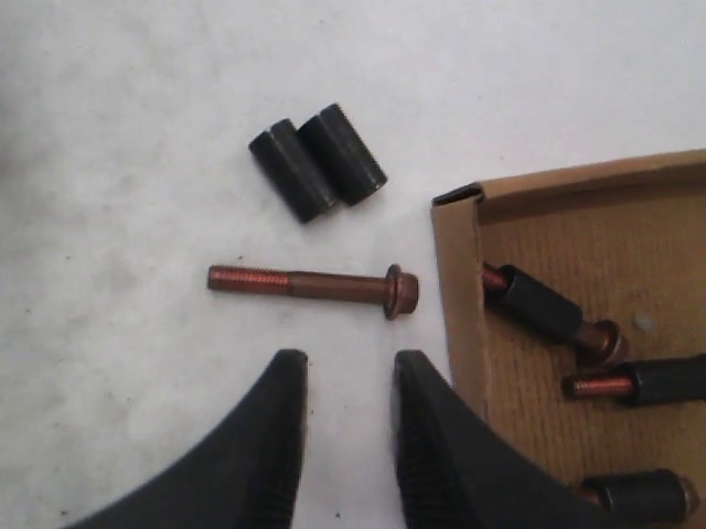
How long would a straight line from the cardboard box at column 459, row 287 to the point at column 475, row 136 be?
approx. 6.7 cm
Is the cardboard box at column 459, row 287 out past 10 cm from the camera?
yes
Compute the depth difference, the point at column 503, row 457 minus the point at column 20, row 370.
approx. -9.9 cm
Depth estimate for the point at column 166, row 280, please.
approx. 18.9 cm
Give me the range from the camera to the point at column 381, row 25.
approx. 21.4 cm
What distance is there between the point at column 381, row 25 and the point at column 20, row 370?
approx. 17.8 cm
